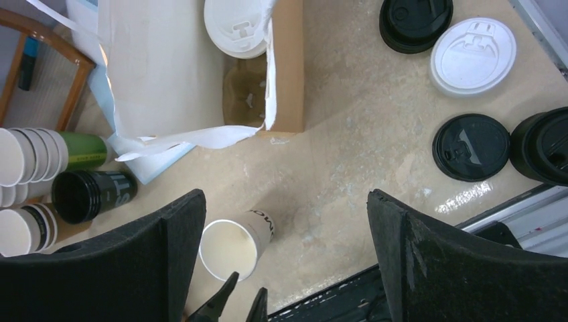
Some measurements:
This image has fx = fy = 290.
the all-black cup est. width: 7.7 cm
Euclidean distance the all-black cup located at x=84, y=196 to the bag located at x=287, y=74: 42.2 cm
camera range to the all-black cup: 50.3 cm
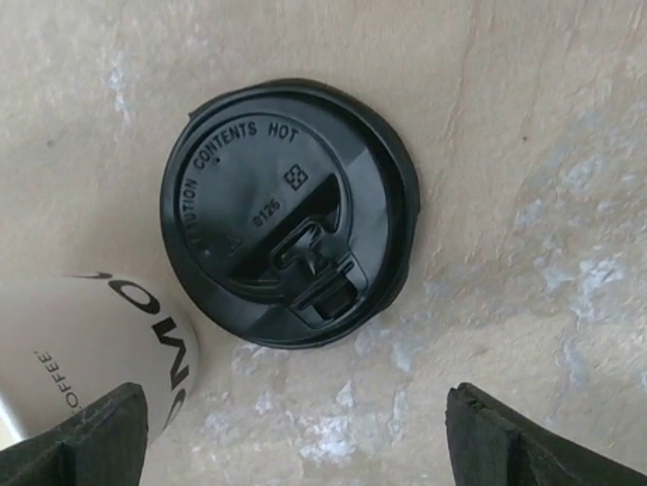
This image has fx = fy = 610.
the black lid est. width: 8.7 cm
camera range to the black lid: 19.8 cm
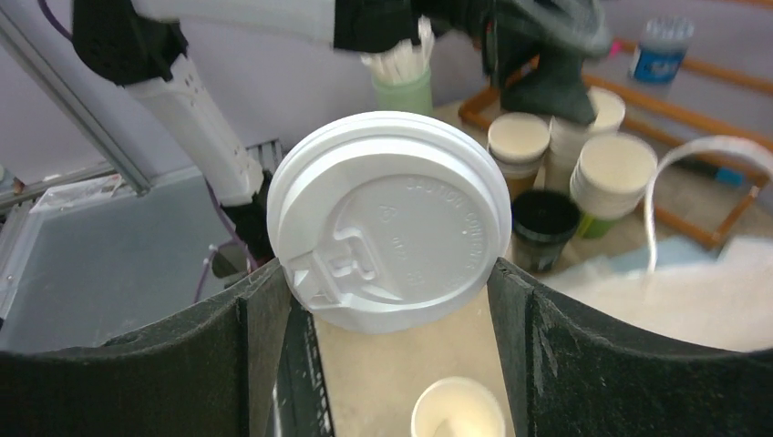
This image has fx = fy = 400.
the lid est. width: 8.0 cm
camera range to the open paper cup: 39.1 cm
